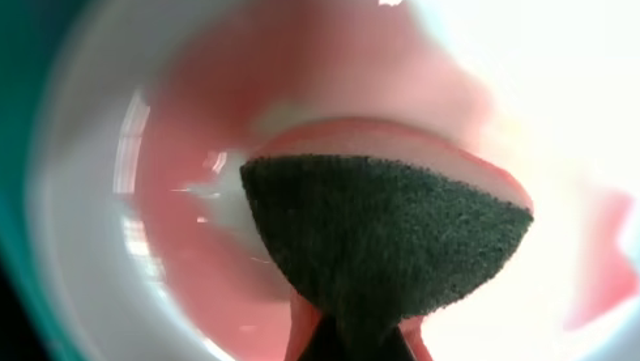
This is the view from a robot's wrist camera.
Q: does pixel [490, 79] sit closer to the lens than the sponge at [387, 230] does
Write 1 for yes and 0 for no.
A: 0
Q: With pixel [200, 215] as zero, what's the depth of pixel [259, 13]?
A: -0.021m
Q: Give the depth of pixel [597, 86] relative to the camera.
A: 0.100m
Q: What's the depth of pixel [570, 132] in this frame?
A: 0.107m
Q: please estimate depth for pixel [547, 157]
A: 0.111m
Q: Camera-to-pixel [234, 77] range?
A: 0.093m
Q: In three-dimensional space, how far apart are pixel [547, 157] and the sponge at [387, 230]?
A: 0.060m
